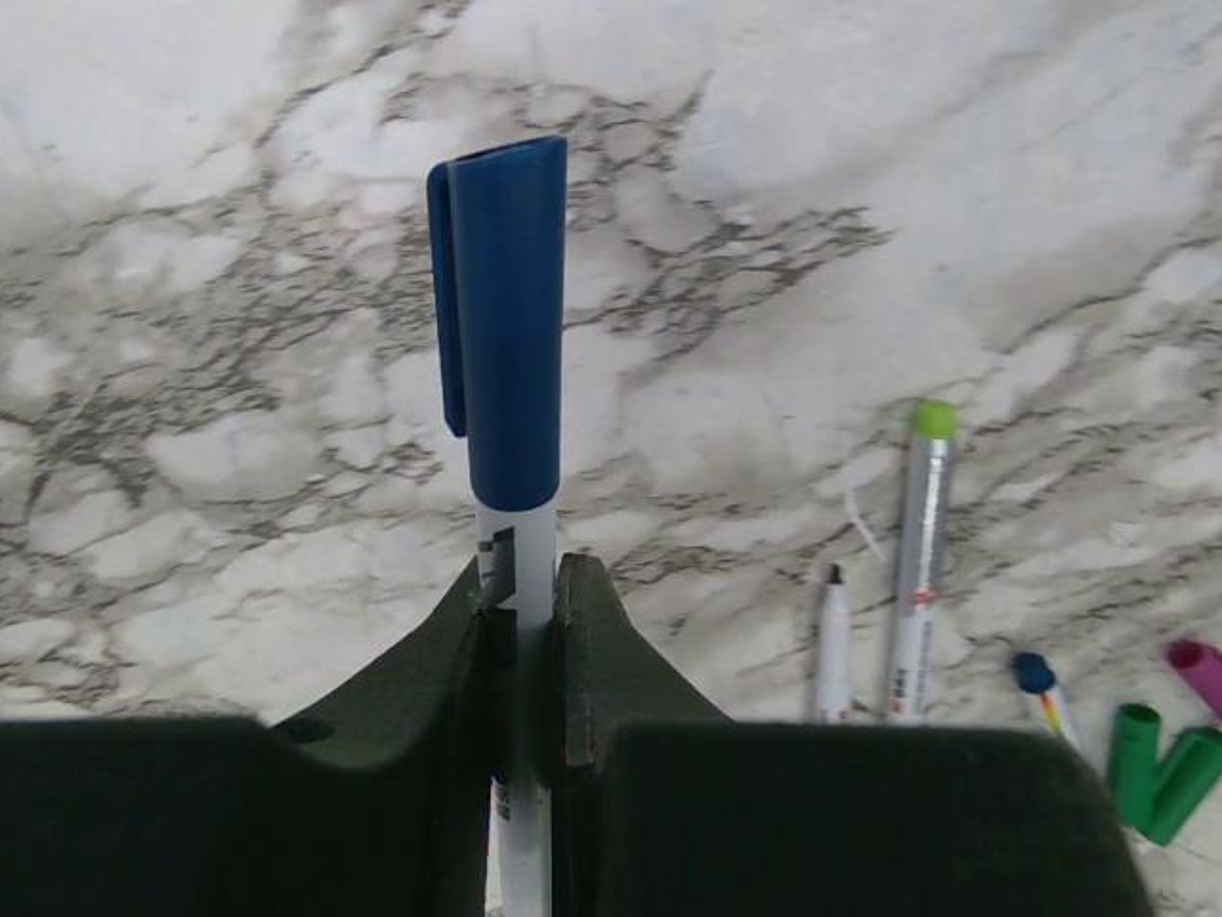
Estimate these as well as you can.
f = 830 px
direction to move the magenta cap near <1205, 667> to reach the blue cap near <497, 191>, left or right: left
Pushing the magenta cap near <1205, 667> to the blue cap near <497, 191> moves it, in depth from the camera, closer
Looking at the image, the magenta cap near <1205, 667> is positioned relative to the blue cap near <497, 191> in this vertical direction: down.
